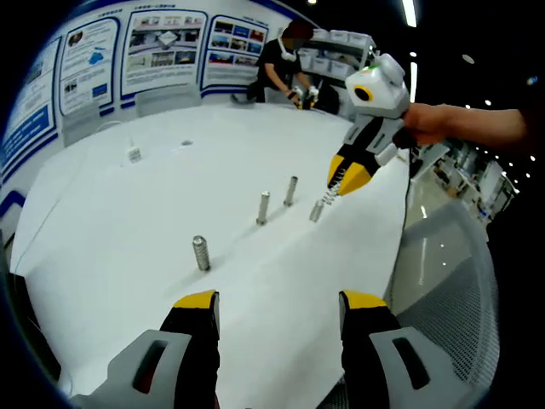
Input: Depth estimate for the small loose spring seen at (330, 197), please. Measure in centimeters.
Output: 23.3
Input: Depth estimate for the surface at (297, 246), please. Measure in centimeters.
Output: 26.7
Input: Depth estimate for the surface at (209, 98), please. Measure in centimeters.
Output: 194.3
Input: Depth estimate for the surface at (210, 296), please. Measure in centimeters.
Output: 9.3
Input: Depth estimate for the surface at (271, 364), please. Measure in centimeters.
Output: 13.6
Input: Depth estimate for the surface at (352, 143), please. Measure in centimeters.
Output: 22.1
